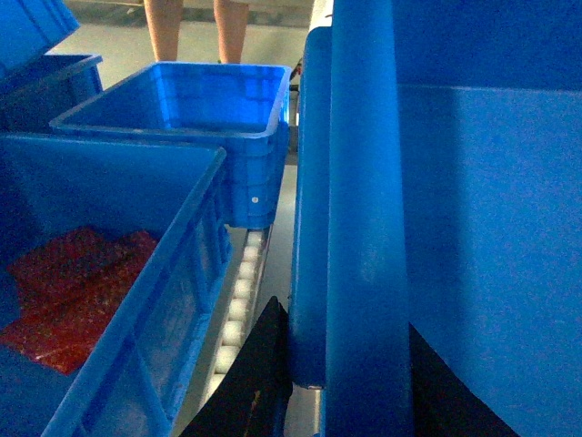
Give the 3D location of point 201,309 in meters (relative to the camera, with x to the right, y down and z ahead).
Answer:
(-0.122, 0.104, 0.452)

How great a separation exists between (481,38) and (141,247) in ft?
1.562

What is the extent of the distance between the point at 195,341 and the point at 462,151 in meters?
0.342

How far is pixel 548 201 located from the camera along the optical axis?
24.9 centimetres

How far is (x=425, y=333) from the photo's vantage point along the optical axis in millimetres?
226

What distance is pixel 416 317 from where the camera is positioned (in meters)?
0.232

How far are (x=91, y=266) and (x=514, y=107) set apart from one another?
0.501m

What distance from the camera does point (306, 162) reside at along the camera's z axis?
103 mm

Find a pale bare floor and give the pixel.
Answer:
[119,41]

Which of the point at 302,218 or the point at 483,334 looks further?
the point at 483,334

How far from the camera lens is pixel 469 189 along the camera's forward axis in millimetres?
250

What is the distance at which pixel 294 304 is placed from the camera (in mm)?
89

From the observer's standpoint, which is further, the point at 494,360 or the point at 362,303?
the point at 494,360

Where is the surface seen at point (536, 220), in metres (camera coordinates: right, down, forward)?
(0.156, -0.003, 0.243)

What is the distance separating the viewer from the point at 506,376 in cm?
21.3

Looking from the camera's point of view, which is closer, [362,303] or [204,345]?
[362,303]

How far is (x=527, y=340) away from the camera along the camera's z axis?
0.723ft

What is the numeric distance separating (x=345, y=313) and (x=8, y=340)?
18.91 inches
